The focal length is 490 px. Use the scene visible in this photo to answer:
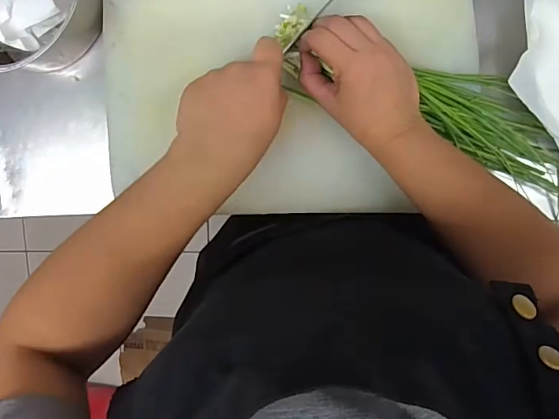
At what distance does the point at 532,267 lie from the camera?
31.3 centimetres

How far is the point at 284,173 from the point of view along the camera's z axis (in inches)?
19.55

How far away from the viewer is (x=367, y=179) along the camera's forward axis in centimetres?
48.8

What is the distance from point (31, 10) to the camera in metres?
0.432

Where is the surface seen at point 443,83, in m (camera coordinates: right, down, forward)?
(0.166, -0.130, 0.460)

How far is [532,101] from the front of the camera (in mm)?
433

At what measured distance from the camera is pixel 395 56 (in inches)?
16.34

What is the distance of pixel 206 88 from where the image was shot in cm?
39.9

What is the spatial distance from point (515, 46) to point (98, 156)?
511mm

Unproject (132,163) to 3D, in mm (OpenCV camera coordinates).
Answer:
(-152, -50, 490)

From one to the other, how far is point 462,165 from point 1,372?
0.391m

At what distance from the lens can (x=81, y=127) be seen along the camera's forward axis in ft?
1.668

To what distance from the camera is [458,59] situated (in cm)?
47.1

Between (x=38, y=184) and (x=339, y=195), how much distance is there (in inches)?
13.55

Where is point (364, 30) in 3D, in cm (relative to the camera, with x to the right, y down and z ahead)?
(7.7, -16.1, 40.8)
